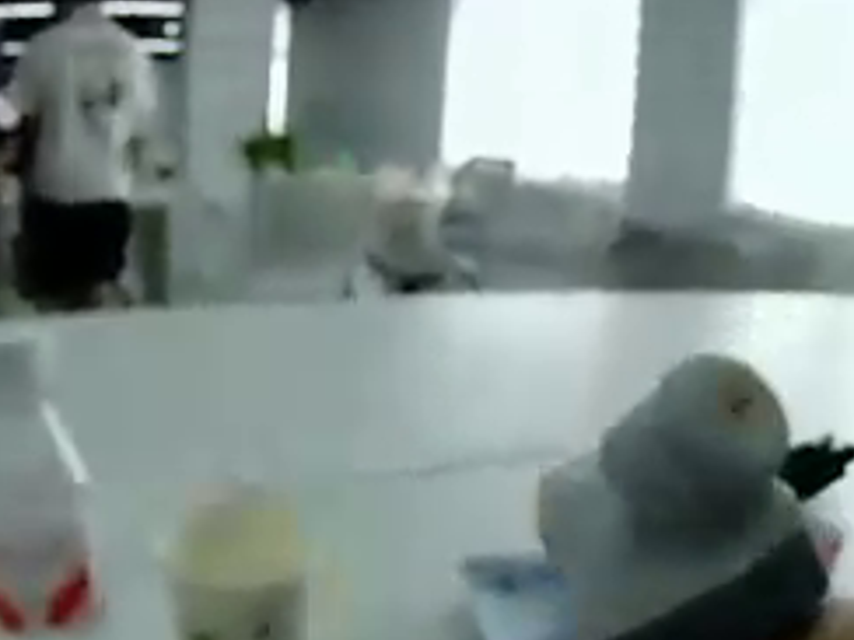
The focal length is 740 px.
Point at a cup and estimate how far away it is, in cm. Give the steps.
Pixel: (239, 550)
Edge pixels: (173, 603), (306, 603)
Size in pixels = 306 − 173 = 133 px
Physical size ≈ 5.3 cm
Distance = focal length × physical size ÷ size in pixels = 740 × 5.3 ÷ 133 = 29.5 cm
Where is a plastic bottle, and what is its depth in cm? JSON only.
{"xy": [29, 480], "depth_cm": 24.5}
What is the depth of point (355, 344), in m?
0.917
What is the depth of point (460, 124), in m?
4.416
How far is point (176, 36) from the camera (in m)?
5.419
